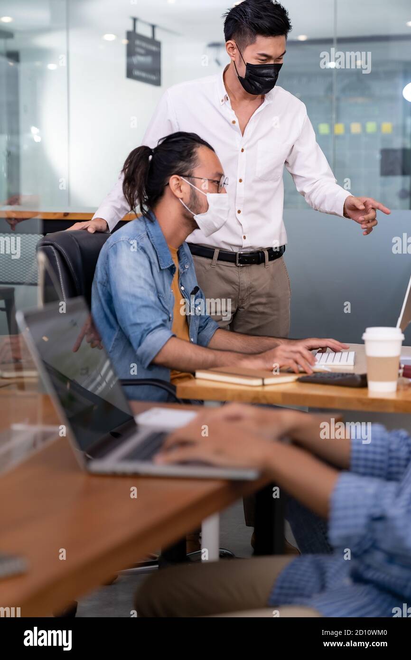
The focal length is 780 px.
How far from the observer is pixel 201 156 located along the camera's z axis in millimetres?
2324

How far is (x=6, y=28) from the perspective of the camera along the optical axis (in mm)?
6234

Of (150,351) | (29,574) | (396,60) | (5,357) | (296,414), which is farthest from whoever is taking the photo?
(396,60)

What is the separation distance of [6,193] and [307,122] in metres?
3.85

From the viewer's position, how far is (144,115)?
601 centimetres

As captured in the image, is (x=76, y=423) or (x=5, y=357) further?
(x=5, y=357)

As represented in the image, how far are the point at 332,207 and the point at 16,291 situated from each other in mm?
1703

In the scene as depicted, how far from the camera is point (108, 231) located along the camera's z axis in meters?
2.67

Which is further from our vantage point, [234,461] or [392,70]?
[392,70]

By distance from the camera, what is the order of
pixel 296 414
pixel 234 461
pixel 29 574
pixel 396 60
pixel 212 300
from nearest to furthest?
pixel 29 574, pixel 234 461, pixel 296 414, pixel 212 300, pixel 396 60

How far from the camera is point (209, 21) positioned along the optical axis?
562 centimetres

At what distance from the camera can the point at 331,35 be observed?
4617 mm

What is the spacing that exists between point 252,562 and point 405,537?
0.39 metres

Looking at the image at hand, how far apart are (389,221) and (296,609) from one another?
128 inches

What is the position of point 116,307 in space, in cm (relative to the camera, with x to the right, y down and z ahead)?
(-24, -6, 209)

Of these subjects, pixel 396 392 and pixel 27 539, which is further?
pixel 396 392

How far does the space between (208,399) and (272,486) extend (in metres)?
0.28

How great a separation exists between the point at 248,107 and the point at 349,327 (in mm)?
1750

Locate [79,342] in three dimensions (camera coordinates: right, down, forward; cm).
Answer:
(-23, 2, 140)

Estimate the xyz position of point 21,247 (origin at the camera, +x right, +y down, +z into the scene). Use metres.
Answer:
(-1.04, -0.47, 4.42)

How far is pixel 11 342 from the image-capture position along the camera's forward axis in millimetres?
1577

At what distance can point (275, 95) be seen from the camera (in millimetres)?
3008

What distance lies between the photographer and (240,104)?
294 centimetres
